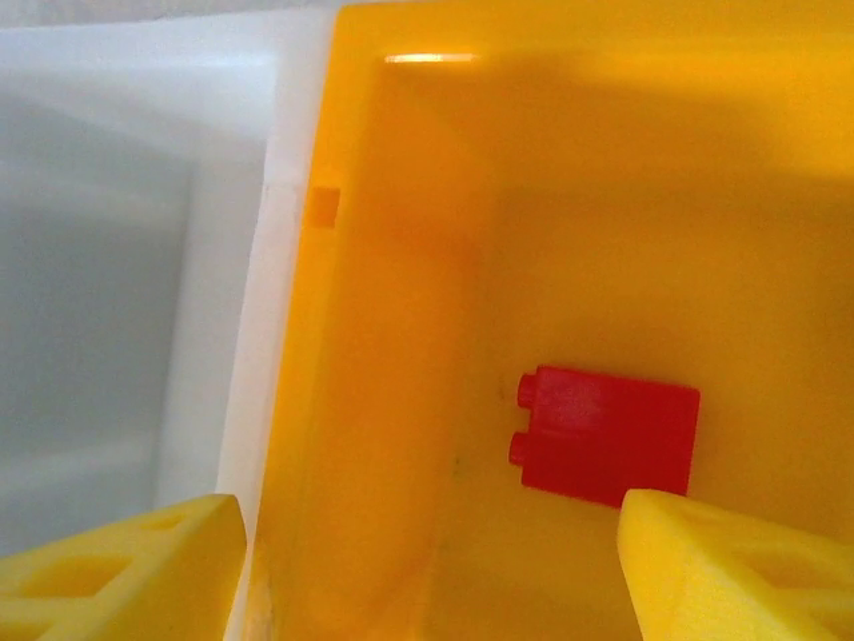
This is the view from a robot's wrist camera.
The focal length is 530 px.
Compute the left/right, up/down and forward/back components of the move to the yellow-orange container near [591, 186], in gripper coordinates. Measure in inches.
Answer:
The gripper should go 1.7 inches to the right, 1.7 inches up and 2.8 inches forward.
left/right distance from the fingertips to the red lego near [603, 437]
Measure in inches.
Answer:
Approximately 1.7 inches to the right.
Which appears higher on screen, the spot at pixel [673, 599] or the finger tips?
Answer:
The finger tips are higher in the shot.
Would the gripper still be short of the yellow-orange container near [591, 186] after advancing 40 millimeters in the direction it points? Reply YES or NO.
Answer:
YES
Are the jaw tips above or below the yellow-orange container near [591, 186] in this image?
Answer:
In the image, the jaw tips are below the yellow-orange container near [591, 186].
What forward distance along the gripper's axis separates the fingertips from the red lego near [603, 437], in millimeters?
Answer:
Around 36 millimeters to go.
